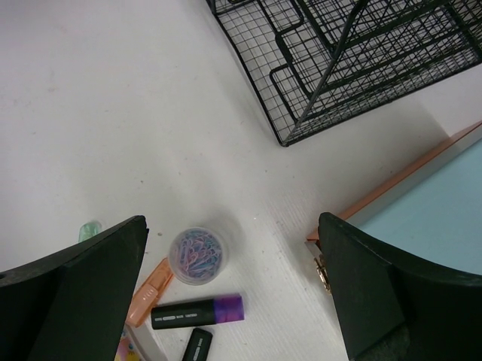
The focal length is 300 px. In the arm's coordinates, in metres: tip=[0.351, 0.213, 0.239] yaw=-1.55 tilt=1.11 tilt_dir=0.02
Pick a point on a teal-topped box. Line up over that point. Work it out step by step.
Teal-topped box: pixel (429, 204)
Going straight down, the gripper lands at: (239, 240)
Error right in the picture ≈ 0.141 m
Error up in the picture ≈ 0.017 m
Picture right, in the arm's axes = (cos(yaw), sin(yaw)) = (cos(-1.55), sin(-1.55)) = (0.021, -1.000)
Picture up, in the arm's axes = (-sin(yaw), cos(yaw)) = (1.000, 0.021)
Move = error right × picture right + error up × picture up = 0.141 × (0.021, -1.000) + 0.017 × (1.000, 0.021) = (0.020, -0.141) m
New position = tip + move = (0.351, 0.213) + (0.020, -0.141) = (0.371, 0.072) m
Distance to move = √(0.020² + (-0.141)²) = 0.142 m
Lined up before the move (within 0.02 m)? 0.142 ≥ 0.02, so no
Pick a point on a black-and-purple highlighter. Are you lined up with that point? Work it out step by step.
Black-and-purple highlighter: pixel (197, 313)
Going straight down, the gripper lands at: (239, 240)
Error right in the picture ≈ -0.047 m
Error up in the picture ≈ -0.080 m
Picture right, in the arm's axes = (cos(yaw), sin(yaw)) = (cos(-1.55), sin(-1.55)) = (0.021, -1.000)
Picture up, in the arm's axes = (-sin(yaw), cos(yaw)) = (1.000, 0.021)
Move = error right × picture right + error up × picture up = -0.047 × (0.021, -1.000) + (-0.080) × (1.000, 0.021) = (-0.081, 0.045) m
New position = tip + move = (0.351, 0.213) + (-0.081, 0.045) = (0.270, 0.258) m
Distance to move = √((-0.081)² + 0.045²) = 0.093 m
Lined up (within 0.02 m)? 0.093 ≥ 0.02, so no
